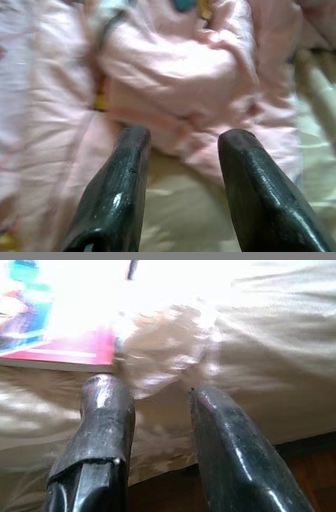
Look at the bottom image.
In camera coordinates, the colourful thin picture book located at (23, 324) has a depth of 18.7 cm.
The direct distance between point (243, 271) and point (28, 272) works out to 18.2 cm.
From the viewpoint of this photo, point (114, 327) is 19.0 cm away.
